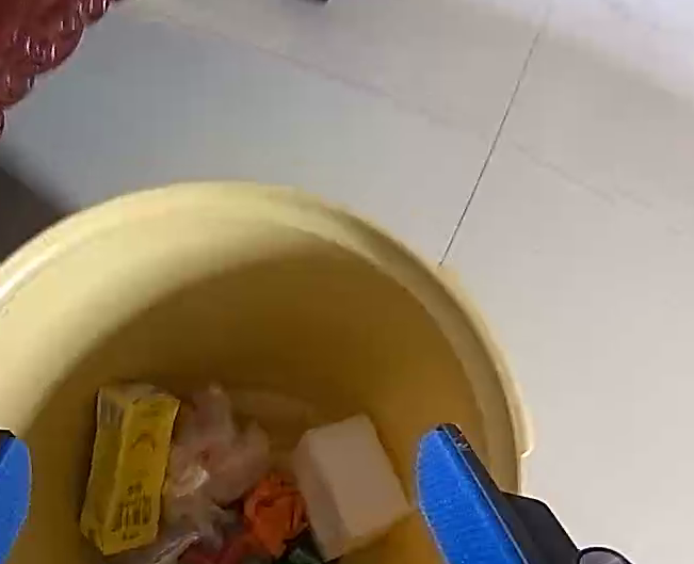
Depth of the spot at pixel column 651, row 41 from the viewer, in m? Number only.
0.796
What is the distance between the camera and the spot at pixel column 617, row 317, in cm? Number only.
61.7
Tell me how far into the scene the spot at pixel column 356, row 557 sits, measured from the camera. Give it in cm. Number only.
45.9
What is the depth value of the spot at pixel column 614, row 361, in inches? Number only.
23.5
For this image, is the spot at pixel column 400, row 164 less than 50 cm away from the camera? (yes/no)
No
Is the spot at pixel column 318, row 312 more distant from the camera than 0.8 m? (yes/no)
No
